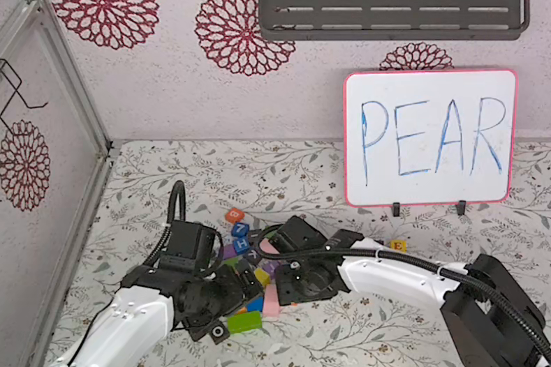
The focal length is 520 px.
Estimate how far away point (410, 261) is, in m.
0.636
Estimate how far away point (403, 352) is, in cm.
91.2
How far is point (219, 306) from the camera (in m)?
0.767
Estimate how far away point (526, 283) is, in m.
1.005
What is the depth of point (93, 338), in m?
0.517
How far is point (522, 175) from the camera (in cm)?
118.3
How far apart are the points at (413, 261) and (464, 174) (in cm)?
49.7
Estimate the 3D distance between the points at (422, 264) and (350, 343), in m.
0.353
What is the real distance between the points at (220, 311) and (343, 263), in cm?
21.5
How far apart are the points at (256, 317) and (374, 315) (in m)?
0.218
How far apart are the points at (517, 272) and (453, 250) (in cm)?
12.8
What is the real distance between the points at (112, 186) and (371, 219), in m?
0.579
